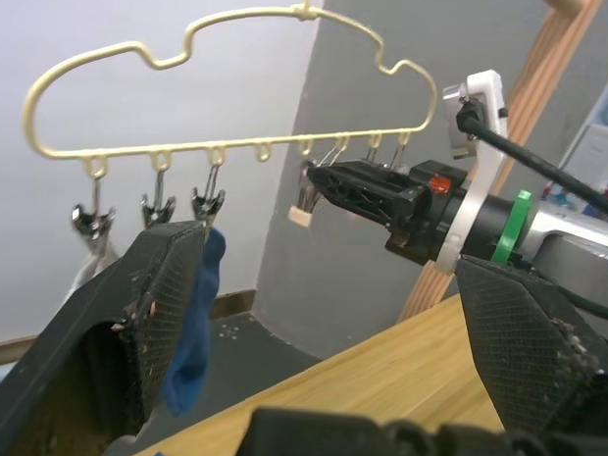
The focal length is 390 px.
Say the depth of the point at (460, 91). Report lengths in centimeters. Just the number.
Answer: 21.0
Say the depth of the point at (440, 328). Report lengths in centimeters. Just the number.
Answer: 52.2
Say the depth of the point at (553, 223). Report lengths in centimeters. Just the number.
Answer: 19.0
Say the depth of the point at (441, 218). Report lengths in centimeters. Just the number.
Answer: 22.0
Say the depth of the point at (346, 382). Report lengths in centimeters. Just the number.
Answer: 42.7
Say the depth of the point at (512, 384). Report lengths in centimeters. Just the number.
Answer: 7.8
